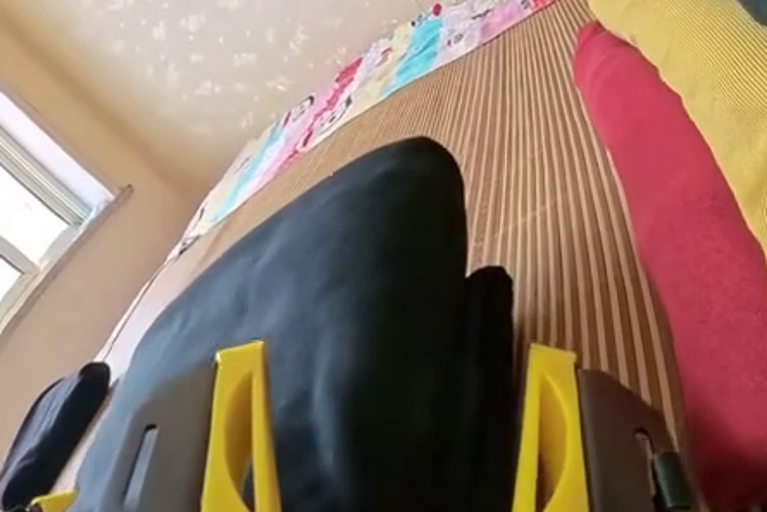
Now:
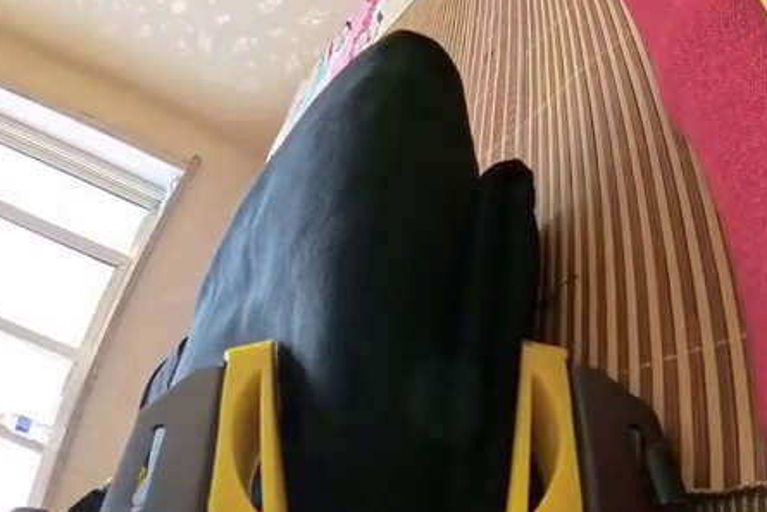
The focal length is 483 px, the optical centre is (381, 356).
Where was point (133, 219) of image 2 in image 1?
[51, 230]
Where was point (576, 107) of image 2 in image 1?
[545, 233]
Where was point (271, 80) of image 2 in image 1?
[222, 130]
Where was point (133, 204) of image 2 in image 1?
[55, 214]
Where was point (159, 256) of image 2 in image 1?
[70, 273]
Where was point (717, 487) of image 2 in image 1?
out of view
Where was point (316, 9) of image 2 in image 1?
[284, 76]
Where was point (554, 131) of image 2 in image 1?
[522, 249]
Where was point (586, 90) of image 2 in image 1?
[556, 221]
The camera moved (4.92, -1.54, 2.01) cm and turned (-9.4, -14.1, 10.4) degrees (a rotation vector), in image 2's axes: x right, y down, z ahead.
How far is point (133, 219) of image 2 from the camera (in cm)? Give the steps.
Same point in image 1: (51, 230)
Lens distortion: too large to triangulate
Depth ≈ 195.1 cm
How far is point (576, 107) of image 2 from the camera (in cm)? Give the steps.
Same point in image 1: (545, 233)
Lens distortion: too large to triangulate
Depth ≈ 22.5 cm
